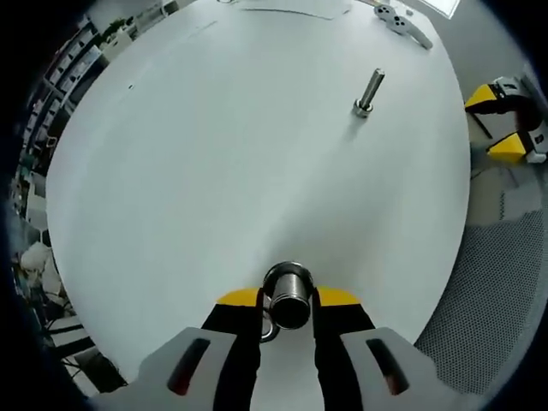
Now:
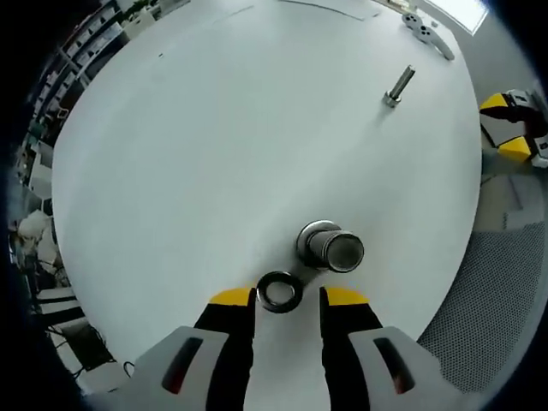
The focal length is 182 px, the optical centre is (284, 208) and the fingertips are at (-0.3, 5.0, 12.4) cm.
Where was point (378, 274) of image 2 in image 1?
[371, 275]
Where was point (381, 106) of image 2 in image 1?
[351, 118]
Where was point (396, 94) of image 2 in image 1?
[367, 103]
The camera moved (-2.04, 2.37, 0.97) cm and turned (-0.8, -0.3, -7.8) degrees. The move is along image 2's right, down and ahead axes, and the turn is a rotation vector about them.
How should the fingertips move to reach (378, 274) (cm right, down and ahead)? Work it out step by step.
Same point in image 1: (371, 275)
Lens distortion: too large to triangulate
Depth ≈ 13.4 cm
Right of the camera ≈ 8.0 cm
Down from the camera ≈ 5.7 cm
From the fingertips = (right, down, depth) − fingertips = (8.0, 5.7, 13.4) − (-0.3, 5.0, 12.4) = (8.3, 0.7, 1.0) cm
Between the fingers? no
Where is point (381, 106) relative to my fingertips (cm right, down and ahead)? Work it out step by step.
Same point in image 1: (351, 118)
Lens distortion: too large to triangulate
Depth ≈ 15.9 cm
Right of the camera ≈ 10.9 cm
Down from the camera ≈ -11.4 cm
From the fingertips = (right, down, depth) − fingertips = (10.9, -11.4, 15.9) − (-0.3, 5.0, 12.4) = (11.2, -16.4, 3.5) cm
Between the fingers? no
